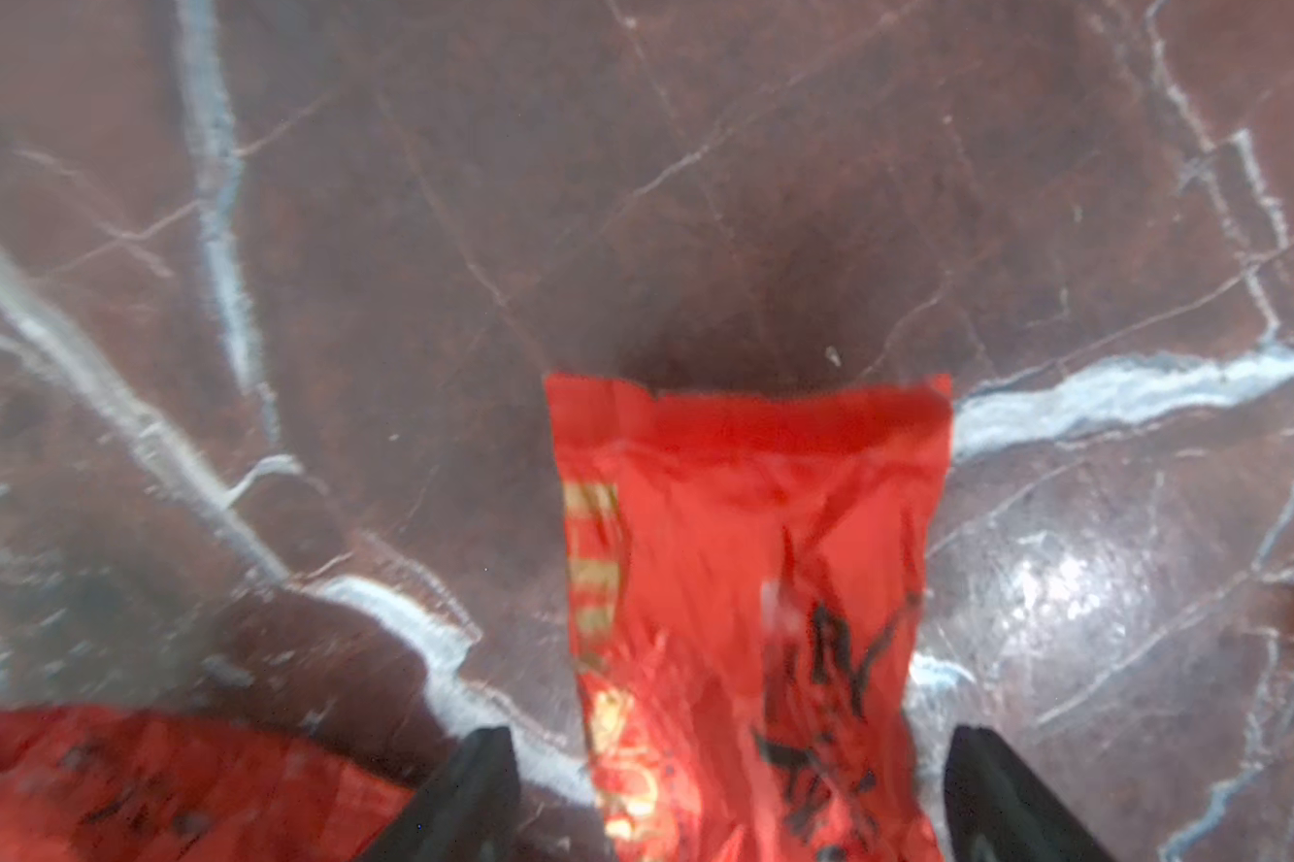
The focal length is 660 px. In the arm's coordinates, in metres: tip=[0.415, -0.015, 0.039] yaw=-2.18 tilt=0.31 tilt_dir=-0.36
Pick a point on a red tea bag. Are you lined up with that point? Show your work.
Red tea bag: at (750, 580)
Where the gripper would land: (730, 760)
Error right in the picture ≈ 0.003 m
Error up in the picture ≈ 0.027 m
Picture right, in the arm's axes = (cos(yaw), sin(yaw)) = (cos(-2.18), sin(-2.18)) = (-0.572, -0.820)
Picture up, in the arm's axes = (-sin(yaw), cos(yaw)) = (0.820, -0.572)
Move = error right × picture right + error up × picture up = 0.003 × (-0.572, -0.820) + 0.027 × (0.820, -0.572) = (0.020, -0.018) m
Goal = tip + move = (0.415, -0.015) + (0.020, -0.018) = (0.435, -0.033) m
Distance to move = √(0.020² + (-0.018)²) = 0.027 m
Lined up (within 0.02 m)? 0.027 ≥ 0.02, so no
